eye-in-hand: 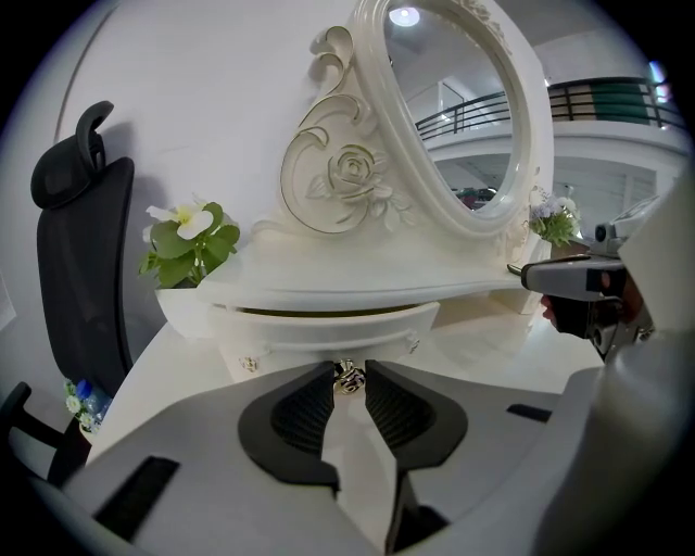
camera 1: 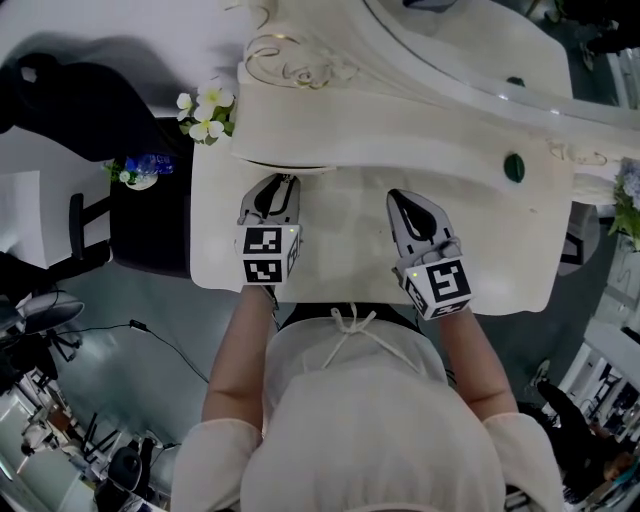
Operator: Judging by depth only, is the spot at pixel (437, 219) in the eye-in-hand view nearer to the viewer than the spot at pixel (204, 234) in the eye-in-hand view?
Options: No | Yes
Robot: No
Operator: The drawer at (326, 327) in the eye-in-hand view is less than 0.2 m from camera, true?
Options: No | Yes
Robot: Yes
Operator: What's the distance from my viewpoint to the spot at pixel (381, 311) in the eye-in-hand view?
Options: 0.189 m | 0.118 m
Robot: 0.118 m
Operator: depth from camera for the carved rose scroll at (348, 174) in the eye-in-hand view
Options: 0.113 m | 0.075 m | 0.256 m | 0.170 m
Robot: 0.170 m
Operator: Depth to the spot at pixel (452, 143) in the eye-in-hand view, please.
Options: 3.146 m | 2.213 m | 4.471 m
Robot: 2.213 m
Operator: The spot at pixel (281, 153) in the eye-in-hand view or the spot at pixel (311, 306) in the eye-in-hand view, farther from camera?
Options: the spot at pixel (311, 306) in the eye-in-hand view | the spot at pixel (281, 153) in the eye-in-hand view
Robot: the spot at pixel (281, 153) in the eye-in-hand view
